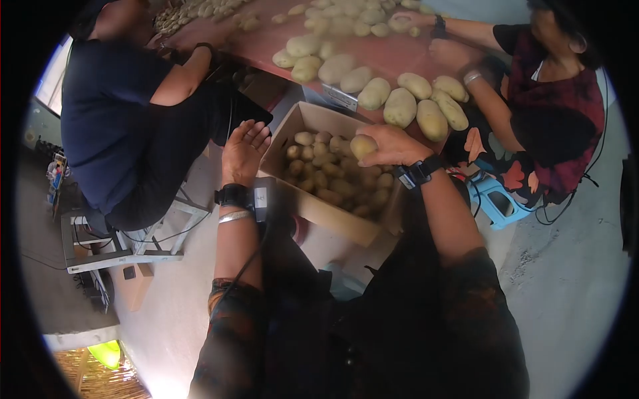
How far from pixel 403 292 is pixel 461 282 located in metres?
0.110

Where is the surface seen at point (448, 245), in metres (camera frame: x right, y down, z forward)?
(0.192, 0.062, 0.273)

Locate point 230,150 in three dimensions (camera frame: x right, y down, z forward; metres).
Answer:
(-0.154, -0.091, 0.297)

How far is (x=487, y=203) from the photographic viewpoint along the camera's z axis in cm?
67.8

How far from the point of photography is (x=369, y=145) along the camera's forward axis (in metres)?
0.344

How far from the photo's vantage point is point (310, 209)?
0.608m

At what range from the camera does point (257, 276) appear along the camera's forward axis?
28.9cm

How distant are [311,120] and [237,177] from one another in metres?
0.470

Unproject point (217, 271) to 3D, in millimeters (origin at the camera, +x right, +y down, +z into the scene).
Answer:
(-160, 98, 263)

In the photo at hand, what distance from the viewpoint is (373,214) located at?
65.5 centimetres

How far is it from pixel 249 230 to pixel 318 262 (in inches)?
21.42

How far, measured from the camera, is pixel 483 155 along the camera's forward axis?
415 millimetres

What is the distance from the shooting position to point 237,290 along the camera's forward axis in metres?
0.250

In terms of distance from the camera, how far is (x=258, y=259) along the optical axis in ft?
0.971

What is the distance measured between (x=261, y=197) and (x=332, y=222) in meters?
0.371

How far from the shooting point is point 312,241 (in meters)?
0.791

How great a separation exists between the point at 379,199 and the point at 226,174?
44.6 cm
